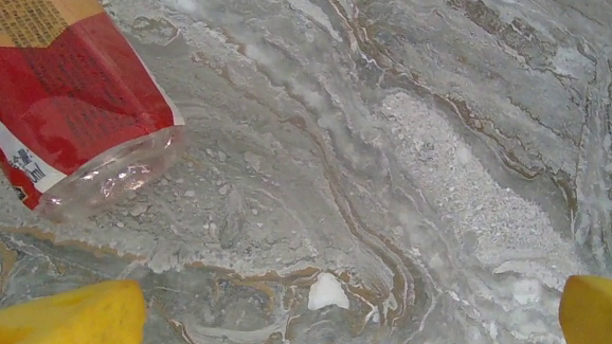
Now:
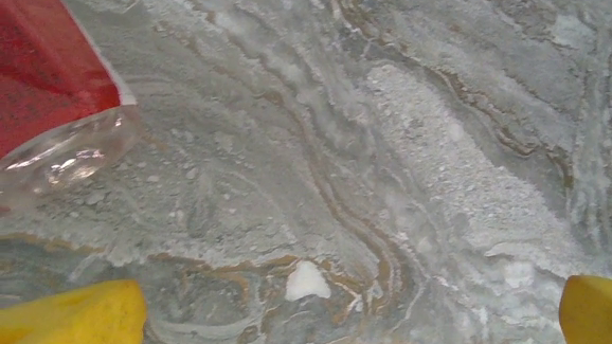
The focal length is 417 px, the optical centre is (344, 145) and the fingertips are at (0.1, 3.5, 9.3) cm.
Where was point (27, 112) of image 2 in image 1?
[99, 130]
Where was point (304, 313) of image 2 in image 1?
[325, 322]
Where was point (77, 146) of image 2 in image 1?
[130, 162]
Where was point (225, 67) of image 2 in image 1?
[254, 93]
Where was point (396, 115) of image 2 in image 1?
[409, 139]
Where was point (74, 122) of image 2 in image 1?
[136, 139]
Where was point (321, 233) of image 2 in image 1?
[340, 247]
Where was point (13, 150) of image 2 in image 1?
[86, 163]
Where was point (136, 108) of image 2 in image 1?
[183, 128]
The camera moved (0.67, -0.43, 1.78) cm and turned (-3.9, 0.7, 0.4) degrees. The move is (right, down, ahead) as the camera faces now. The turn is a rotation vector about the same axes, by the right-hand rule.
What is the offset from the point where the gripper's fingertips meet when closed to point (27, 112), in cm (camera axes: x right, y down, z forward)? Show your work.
In image 1: (99, 130)
Lens distortion: small
Corrected for the turn = (99, 130) rotated by (3.9, -0.7, -0.4) degrees = (91, 103)
Shift in x = 91 - 27 = 64 px
Pixels from centre = 91 - 344 = -253 px
Depth = (focal length * move right - pixels from centre * move ahead) / shift = (417 * 0.67 - (-253) * 1.78) / 64 = (279.39 - (-450.34)) / 64 = 729.73 / 64 = 11.4 cm
Right of the camera = (x - centre x) * depth / focal length = (27 - 344) * 11.4 / 417 = -8.7 cm
Down from the camera = (y - centre y) * depth / focal length = (112 - 145) * 11.4 / 417 = -0.9 cm
Offset = (right, down, depth) - fingertips = (-8.7, -0.9, 11.4) - (0.1, 3.5, 9.3) = (-8.8, -4.4, 2.1) cm
Between the fingers? no
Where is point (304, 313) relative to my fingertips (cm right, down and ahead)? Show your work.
In image 1: (325, 322)
Lens distortion: small
Corrected for the turn = (325, 322) rotated by (3.9, -0.7, -0.4) degrees = (322, 290)
Shift in y = 290 - 313 = -23 px
Pixels from centre = 290 - 145 = 145 px
Depth = (focal length * move down - pixels from centre * move ahead) / shift = (417 * (-0.43) - 145 * 1.78) / (-23) = (-179.31 - 258.1) / (-23) = -437.41 / (-23) = 19.0 cm
Right of the camera = (x - centre x) * depth / focal length = (304 - 344) * 19.0 / 417 = -1.8 cm
Down from the camera = (y - centre y) * depth / focal length = (313 - 145) * 19.0 / 417 = 7.7 cm
Offset = (right, down, depth) - fingertips = (-1.8, 7.7, 19.0) - (0.1, 3.5, 9.3) = (-1.9, 4.2, 9.7) cm
Between the fingers? no
